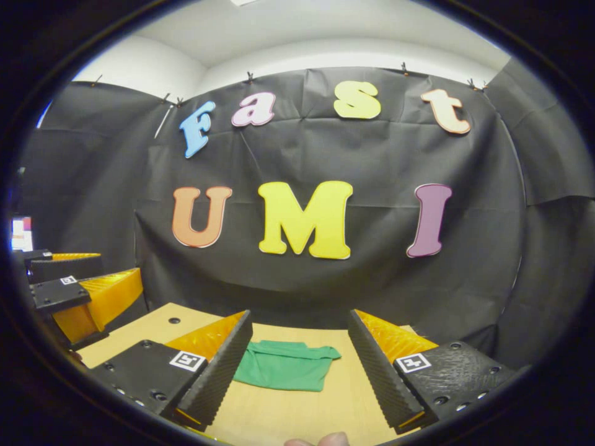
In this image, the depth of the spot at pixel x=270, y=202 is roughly 29 in.
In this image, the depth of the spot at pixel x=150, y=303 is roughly 31 in.
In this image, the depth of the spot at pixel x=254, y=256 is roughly 30 in.
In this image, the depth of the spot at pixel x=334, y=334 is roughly 26 in.
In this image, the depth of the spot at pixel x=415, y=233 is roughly 25 in.
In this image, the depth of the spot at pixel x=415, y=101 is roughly 24 in.
